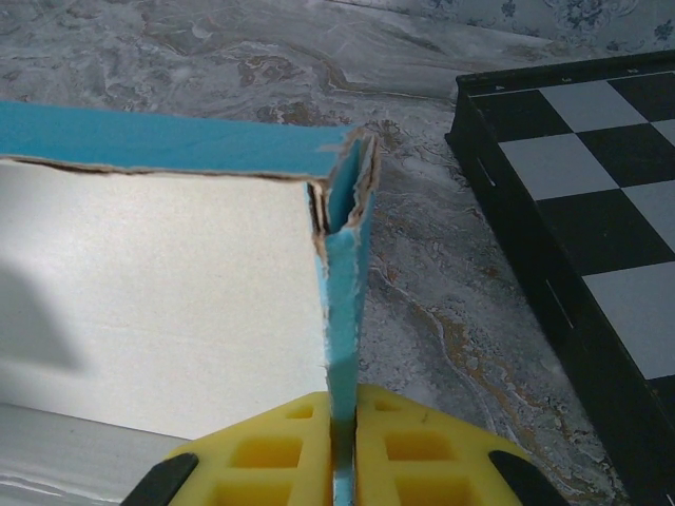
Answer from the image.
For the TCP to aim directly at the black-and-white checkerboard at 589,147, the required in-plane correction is 11.9 cm to the right and 3.5 cm up.
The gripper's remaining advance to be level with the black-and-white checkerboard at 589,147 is 12.8 cm.
